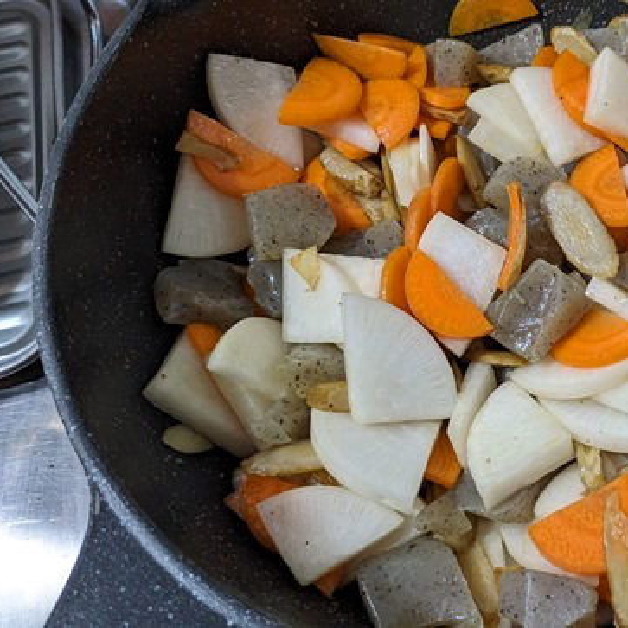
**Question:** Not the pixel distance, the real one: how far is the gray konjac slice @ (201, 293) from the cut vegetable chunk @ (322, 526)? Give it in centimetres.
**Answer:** 9.2 cm

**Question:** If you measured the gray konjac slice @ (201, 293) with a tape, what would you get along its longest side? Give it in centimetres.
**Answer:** 3.3 cm

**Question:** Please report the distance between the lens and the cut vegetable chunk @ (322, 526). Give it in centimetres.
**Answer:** 47.7 cm

